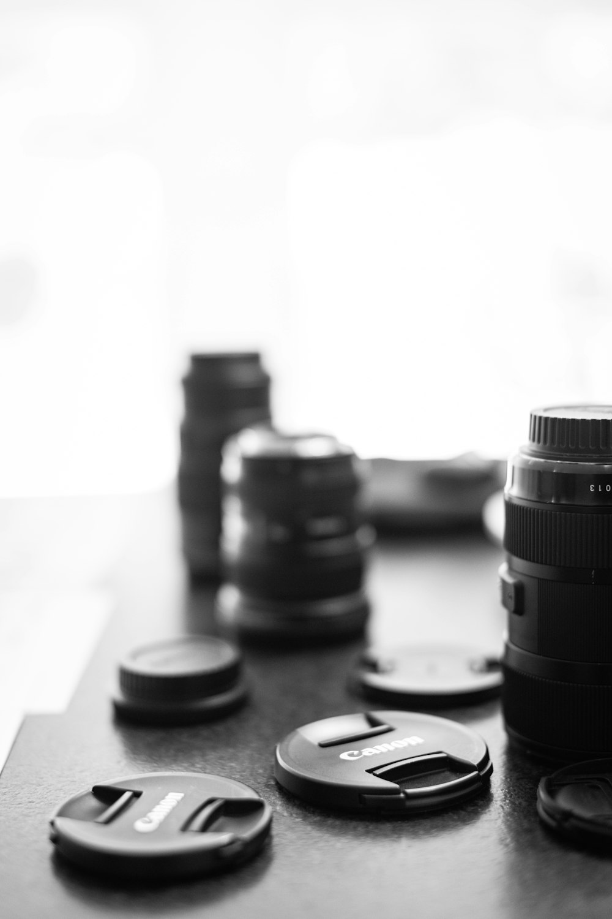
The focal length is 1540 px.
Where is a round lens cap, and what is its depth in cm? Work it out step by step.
Position in the image: (384, 763)
Edge pixels: (276, 761), (491, 764)
Apparent size = sqrt((491 - 276)^2 + (764 - 761)^2) = 215 px
True size: about 8.7 cm
Depth = focal length * true size / apparent size = 1540 * 8.7 / 215 = 62.3 cm
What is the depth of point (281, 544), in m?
0.867
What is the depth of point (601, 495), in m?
0.622
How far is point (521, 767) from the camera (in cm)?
64.9
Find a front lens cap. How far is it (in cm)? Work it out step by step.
Position in the image: (161, 825)
Edge pixels: (51, 832), (271, 820)
Apparent size = sqrt((271 - 51)^2 + (832 - 820)^2) = 220 px
True size: about 8.2 cm
Depth = focal length * true size / apparent size = 1540 * 8.2 / 220 = 57.4 cm
